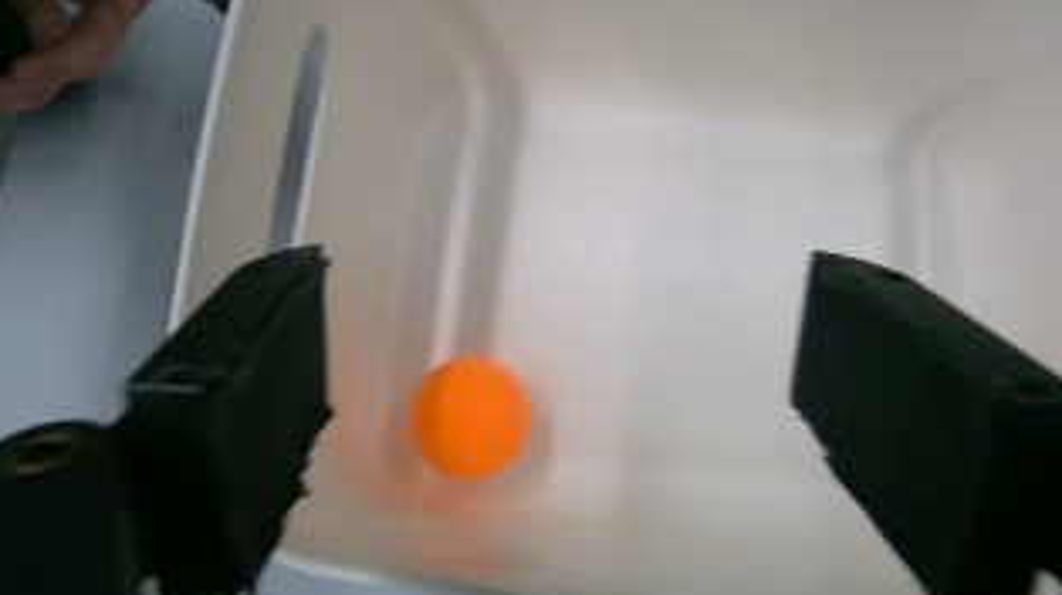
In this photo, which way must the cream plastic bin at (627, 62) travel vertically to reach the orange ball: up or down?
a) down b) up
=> a) down
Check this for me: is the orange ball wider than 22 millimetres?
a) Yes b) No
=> a) Yes
